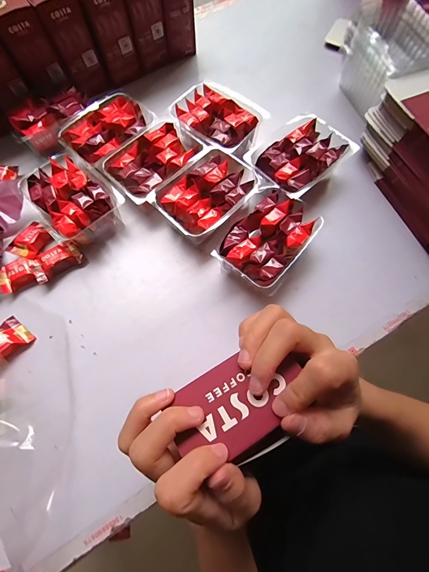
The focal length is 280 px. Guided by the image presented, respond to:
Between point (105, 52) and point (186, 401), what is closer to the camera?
point (186, 401)

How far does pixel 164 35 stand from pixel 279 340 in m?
0.51

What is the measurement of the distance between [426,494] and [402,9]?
0.60 m

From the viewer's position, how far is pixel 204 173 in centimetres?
34.9

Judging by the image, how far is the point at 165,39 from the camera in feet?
1.46

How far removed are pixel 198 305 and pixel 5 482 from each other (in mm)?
255

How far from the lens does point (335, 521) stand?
1.012ft

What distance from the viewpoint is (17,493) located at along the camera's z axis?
10.67 inches

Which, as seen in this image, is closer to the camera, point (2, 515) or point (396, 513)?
point (2, 515)

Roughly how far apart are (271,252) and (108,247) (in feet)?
0.68

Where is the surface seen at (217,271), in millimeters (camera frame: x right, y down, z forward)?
(4, -18, 342)

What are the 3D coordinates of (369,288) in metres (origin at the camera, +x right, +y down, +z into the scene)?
(0.184, 0.003, 0.334)

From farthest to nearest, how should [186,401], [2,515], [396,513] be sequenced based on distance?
[396,513] > [2,515] > [186,401]

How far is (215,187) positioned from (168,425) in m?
0.27

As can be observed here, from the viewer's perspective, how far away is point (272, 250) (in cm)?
30.5

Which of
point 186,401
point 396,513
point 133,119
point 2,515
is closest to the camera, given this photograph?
point 186,401

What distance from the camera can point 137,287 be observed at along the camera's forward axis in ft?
1.13

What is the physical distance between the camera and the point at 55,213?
32.5cm

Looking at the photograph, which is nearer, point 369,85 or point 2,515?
point 2,515

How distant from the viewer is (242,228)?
0.32 meters

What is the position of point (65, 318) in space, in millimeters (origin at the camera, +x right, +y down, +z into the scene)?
(-175, 38, 330)

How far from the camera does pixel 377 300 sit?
1.073 feet

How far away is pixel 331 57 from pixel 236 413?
576mm
